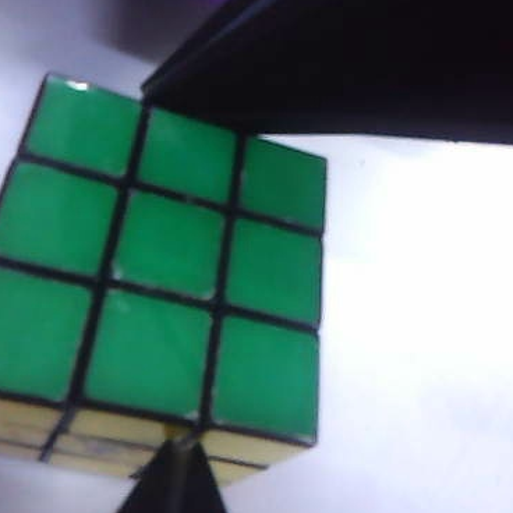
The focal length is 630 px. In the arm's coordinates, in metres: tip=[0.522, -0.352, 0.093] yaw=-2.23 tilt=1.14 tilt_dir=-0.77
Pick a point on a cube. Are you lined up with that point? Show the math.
Cube: at (140, 308)
Going straight down, the gripper lands at: (181, 451)
Gap right in the image ≈ -0.009 m
Gap up in the image ≈ 0.017 m
Image right, in the arm's axes = (cos(yaw), sin(yaw)) = (cos(-2.23), sin(-2.23)) = (-0.612, -0.790)
Image up, in the arm's axes = (-sin(yaw), cos(yaw)) = (0.790, -0.612)
Move = gap right · image right + gap up · image up = -0.009 · (-0.612, -0.790) + 0.017 · (0.790, -0.612) = (0.019, -0.003) m
Goal = tip + move = (0.522, -0.352) + (0.019, -0.003) = (0.541, -0.355) m
Distance to move = √(0.019² + (-0.003)²) = 0.019 m
Lined up (within 0.02 m)? 0.019 < 0.02, so yes
